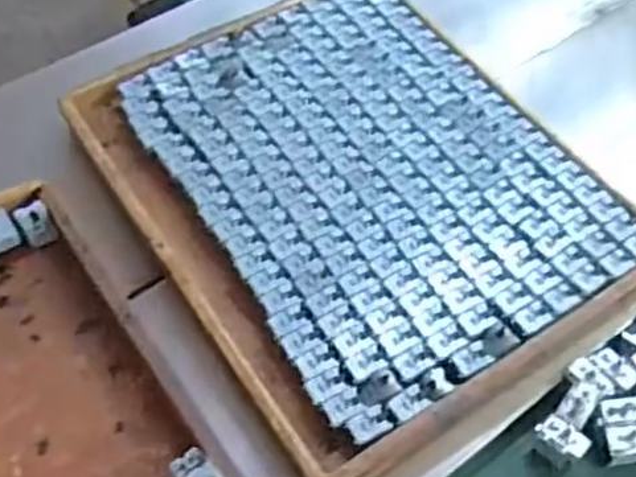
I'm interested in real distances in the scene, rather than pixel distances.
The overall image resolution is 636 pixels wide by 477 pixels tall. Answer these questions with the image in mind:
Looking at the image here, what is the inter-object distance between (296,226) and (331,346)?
130mm

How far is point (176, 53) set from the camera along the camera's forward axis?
85.5 cm

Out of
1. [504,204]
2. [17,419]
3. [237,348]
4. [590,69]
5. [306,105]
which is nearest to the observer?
[17,419]

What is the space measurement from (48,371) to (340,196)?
30.4 centimetres

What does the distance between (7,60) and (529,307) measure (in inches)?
66.92

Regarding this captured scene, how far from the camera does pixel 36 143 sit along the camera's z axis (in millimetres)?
1061

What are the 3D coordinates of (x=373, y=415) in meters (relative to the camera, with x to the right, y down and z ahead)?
(0.044, 0.141, 0.608)

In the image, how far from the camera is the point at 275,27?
0.865 metres

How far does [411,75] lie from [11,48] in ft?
4.787

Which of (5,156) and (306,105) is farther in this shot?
(5,156)

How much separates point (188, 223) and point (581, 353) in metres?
0.386

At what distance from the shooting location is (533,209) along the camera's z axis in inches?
28.25

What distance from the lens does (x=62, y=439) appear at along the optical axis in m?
0.555

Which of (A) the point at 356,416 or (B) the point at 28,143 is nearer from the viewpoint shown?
(A) the point at 356,416

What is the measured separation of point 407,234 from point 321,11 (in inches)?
12.38

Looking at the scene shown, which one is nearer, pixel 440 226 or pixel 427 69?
pixel 440 226

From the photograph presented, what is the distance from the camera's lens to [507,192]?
0.732 metres

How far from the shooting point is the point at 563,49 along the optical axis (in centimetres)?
94.8

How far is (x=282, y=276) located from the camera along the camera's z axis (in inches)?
27.04

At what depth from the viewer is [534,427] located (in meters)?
0.647

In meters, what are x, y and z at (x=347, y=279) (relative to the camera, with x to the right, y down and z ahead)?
(0.026, 0.036, 0.682)

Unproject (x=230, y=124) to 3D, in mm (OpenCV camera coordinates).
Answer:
(-87, -113, 791)

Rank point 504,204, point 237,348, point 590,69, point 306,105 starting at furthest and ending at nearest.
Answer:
1. point 590,69
2. point 306,105
3. point 504,204
4. point 237,348
